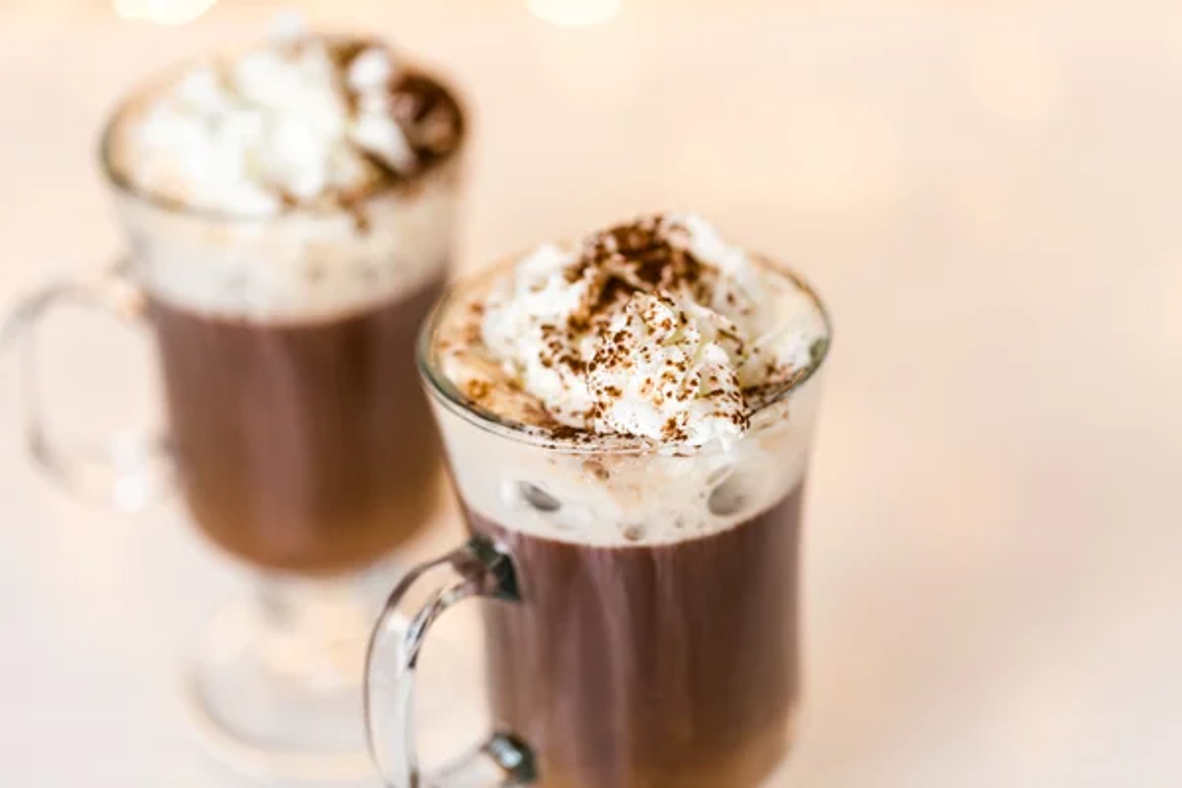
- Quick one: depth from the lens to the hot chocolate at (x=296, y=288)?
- 532 mm
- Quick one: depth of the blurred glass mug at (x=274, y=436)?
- 551 mm
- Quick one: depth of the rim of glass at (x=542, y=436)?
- 433 mm
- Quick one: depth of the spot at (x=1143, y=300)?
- 652 mm
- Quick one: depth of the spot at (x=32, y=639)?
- 579 mm
